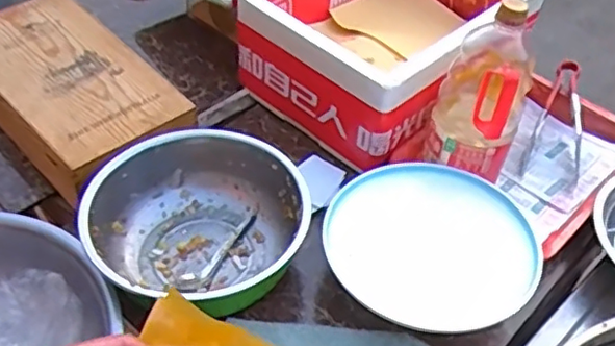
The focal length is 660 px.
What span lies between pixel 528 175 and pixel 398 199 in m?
0.273

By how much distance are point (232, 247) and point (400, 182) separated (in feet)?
0.771

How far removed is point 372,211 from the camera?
83.5 centimetres

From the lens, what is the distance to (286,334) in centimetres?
75.5

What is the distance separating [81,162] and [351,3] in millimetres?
560

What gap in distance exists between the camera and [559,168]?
3.280 ft

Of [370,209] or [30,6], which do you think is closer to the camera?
[370,209]

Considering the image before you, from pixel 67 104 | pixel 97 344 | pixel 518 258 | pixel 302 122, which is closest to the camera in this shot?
pixel 97 344

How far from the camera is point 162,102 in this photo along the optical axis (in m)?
0.904

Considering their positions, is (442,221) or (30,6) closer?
(442,221)

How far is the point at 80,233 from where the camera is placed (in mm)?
736

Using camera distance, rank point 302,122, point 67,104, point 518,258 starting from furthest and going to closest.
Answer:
point 302,122 → point 67,104 → point 518,258

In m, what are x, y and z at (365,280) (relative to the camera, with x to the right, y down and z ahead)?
(0.070, 0.128, 0.782)

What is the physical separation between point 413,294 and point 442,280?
39 millimetres

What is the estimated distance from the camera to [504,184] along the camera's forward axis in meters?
0.971

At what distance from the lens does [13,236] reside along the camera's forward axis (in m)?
0.782

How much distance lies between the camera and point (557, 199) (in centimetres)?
95.3

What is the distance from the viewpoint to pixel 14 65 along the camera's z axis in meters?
0.914

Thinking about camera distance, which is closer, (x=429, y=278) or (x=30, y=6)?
(x=429, y=278)

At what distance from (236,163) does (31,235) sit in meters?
0.272

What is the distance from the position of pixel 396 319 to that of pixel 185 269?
27.1 centimetres

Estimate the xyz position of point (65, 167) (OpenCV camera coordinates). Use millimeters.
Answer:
(-304, -7, 837)

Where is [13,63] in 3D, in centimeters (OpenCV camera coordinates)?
(-40.3, -15.0, 91.9)
